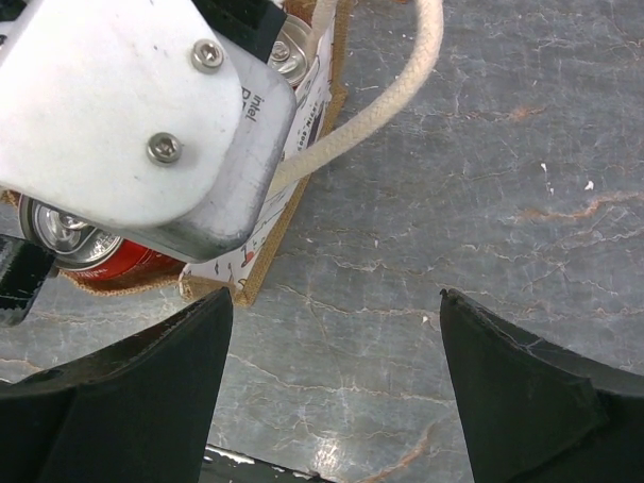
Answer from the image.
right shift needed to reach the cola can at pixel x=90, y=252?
no
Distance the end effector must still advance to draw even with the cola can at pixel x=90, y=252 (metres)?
0.058
